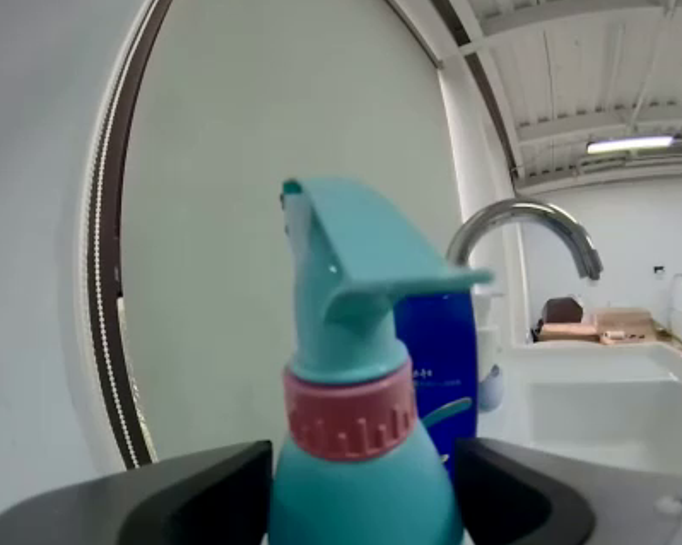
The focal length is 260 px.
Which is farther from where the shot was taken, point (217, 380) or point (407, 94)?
point (407, 94)

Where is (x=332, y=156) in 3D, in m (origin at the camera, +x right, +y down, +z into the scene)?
(-0.017, -0.224, 0.489)

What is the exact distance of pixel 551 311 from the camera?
2.158 meters

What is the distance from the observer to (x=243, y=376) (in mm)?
269

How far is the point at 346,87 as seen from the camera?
58.2cm

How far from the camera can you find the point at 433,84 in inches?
54.51

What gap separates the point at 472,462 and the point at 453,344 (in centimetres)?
7.9

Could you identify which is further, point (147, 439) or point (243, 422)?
point (243, 422)

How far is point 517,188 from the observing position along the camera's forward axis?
12.267 ft

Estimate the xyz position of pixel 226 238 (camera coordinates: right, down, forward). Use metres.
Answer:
(-0.133, -0.042, 0.293)

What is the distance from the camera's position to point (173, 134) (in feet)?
0.846

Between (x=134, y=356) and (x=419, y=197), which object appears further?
(x=419, y=197)

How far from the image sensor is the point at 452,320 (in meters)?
0.134

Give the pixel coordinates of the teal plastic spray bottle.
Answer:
(361, 535)

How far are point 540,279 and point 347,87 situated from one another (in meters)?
4.304

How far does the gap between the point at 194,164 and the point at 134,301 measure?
166 millimetres

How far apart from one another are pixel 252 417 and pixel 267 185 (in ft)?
0.995

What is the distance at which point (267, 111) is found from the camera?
376 millimetres
